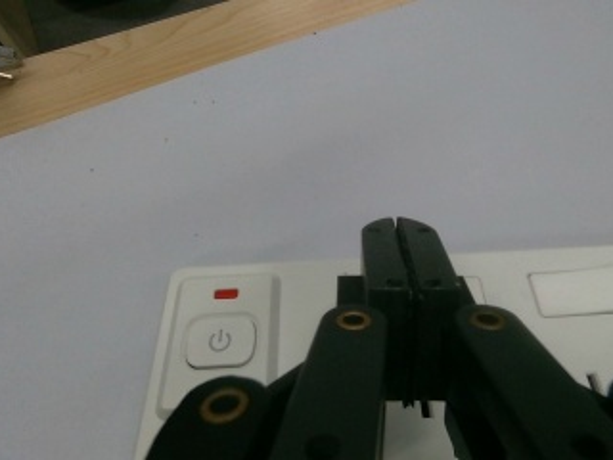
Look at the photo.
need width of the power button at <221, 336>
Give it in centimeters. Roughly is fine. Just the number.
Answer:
2
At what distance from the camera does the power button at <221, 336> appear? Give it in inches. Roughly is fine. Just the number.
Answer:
4
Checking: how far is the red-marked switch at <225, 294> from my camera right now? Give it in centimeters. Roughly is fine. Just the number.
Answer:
12
